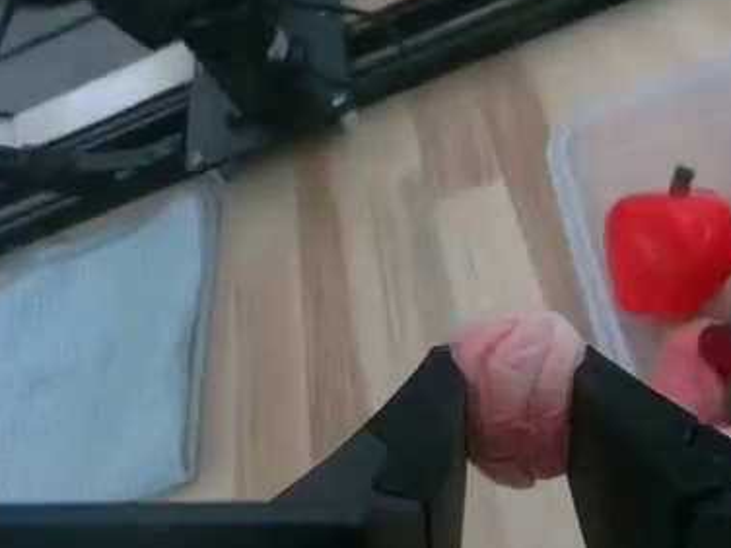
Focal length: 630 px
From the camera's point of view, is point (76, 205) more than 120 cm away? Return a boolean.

false

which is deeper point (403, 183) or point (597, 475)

point (403, 183)

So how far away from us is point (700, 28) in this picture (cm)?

34

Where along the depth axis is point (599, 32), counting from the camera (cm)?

37

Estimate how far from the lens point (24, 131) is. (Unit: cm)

60

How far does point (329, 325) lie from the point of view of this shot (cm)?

35

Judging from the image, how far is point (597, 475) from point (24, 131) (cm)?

63

